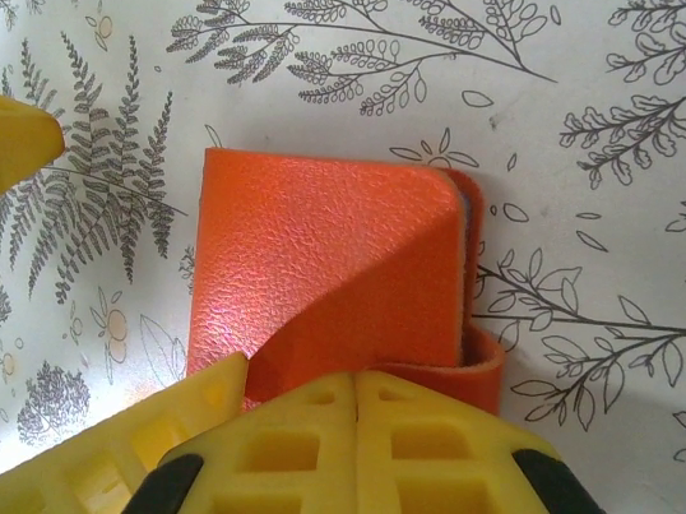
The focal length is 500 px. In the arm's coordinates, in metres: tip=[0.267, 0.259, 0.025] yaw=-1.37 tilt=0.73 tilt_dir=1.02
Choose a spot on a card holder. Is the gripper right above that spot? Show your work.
Card holder: pixel (321, 272)
Going straight down, the gripper lands at: (399, 373)
Offset right in the image ≈ -0.010 m
Offset up in the image ≈ 0.022 m
Image right, in the arm's axes = (cos(yaw), sin(yaw)) = (cos(-1.37), sin(-1.37)) = (0.199, -0.980)
Image up, in the arm's axes = (-sin(yaw), cos(yaw)) = (0.980, 0.199)
Move = offset right × image right + offset up × image up = -0.010 × (0.199, -0.980) + 0.022 × (0.980, 0.199) = (0.020, 0.014) m
New position = tip + move = (0.267, 0.259) + (0.020, 0.014) = (0.287, 0.273) m
Distance to move = √(0.020² + 0.014²) = 0.024 m
Lined up (within 0.02 m)? 0.024 ≥ 0.02, so no
